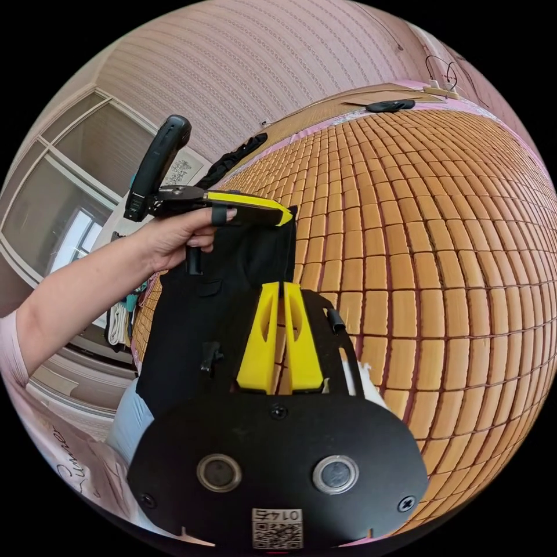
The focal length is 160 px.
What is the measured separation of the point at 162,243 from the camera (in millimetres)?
163

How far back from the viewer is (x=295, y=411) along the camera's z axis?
43 millimetres

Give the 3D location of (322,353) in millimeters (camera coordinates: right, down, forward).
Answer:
(21, 31, 68)

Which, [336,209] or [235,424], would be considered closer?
[235,424]

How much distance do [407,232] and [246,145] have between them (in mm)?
1096

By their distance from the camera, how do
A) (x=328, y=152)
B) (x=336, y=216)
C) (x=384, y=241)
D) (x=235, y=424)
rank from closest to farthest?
(x=235, y=424) < (x=384, y=241) < (x=336, y=216) < (x=328, y=152)

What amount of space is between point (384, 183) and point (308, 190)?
0.13 meters

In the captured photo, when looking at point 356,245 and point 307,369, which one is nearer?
point 307,369

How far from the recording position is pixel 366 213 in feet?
0.57

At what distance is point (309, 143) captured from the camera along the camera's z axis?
366 millimetres

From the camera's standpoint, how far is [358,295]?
141mm

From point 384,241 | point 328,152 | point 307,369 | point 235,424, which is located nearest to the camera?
point 235,424

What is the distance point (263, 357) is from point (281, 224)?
0.20 meters

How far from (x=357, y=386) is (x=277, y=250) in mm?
194

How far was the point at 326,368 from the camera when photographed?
0.06 meters

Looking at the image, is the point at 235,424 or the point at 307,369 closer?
the point at 235,424

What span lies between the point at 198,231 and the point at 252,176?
1.374 ft

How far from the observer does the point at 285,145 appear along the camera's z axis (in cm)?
47.3

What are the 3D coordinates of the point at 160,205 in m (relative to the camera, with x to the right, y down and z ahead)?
(-0.132, -0.088, 0.143)

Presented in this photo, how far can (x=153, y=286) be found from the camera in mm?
667

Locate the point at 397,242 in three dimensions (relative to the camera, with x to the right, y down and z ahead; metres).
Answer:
(0.123, -0.043, 0.137)

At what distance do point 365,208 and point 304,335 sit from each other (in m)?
0.19

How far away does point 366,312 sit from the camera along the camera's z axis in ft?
0.43
